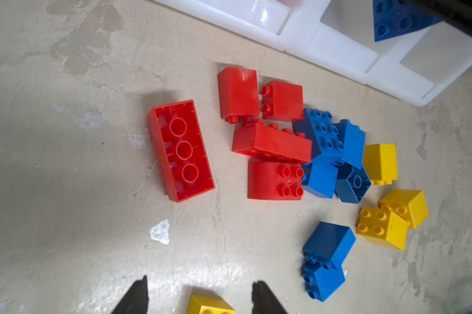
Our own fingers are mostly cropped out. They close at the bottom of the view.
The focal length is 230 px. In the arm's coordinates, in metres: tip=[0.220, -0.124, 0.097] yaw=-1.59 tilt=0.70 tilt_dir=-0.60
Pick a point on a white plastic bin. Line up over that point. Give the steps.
White plastic bin: pixel (311, 18)
Going straight down, the gripper lands at: (150, 249)
Offset right in the picture ≈ 0.114 m
Offset up in the picture ≈ 0.170 m
Picture right, in the arm's axes = (cos(yaw), sin(yaw)) = (cos(-1.59), sin(-1.59)) = (-0.019, -1.000)
Picture up, in the arm's axes = (-sin(yaw), cos(yaw)) = (1.000, -0.019)
Move = offset right × picture right + offset up × picture up = 0.114 × (-0.019, -1.000) + 0.170 × (1.000, -0.019) = (0.168, -0.117) m
New position = tip + move = (0.220, -0.124) + (0.168, -0.117) = (0.388, -0.241) m
Distance to move = √(0.168² + (-0.117)²) = 0.205 m
Lined up before the move (within 0.02 m)? 0.205 ≥ 0.02, so no
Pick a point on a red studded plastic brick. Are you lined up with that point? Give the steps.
Red studded plastic brick: pixel (175, 129)
Going straight down, the gripper lands at: (150, 249)
Offset right in the picture ≈ 0.012 m
Offset up in the picture ≈ 0.083 m
Picture right, in the arm's axes = (cos(yaw), sin(yaw)) = (cos(-1.59), sin(-1.59)) = (-0.019, -1.000)
Picture up, in the arm's axes = (-sin(yaw), cos(yaw)) = (1.000, -0.019)
Move = offset right × picture right + offset up × picture up = 0.012 × (-0.019, -1.000) + 0.083 × (1.000, -0.019) = (0.083, -0.014) m
New position = tip + move = (0.220, -0.124) + (0.083, -0.014) = (0.303, -0.138) m
Distance to move = √(0.083² + (-0.014)²) = 0.084 m
Lined up (within 0.02 m)? 0.084 ≥ 0.02, so no
